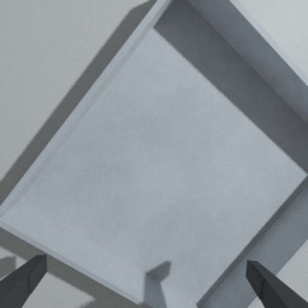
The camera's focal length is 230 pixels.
What's the depth to the tray near x=177, y=163 (cm)?

15.2

Along the viewing direction, how far away is the spot at pixel x=257, y=60 (cm)?

13.7

Estimate the distance from the camera to the spot at pixel x=255, y=152. Measure in cm.

15.9

Estimate the distance that separates the spot at pixel x=260, y=200 and the spot at pixel x=267, y=138. Measure in cm.

4.5

Please tell me the depth of the spot at pixel x=212, y=29 as seen from the camera. Measure in cm.

13.9

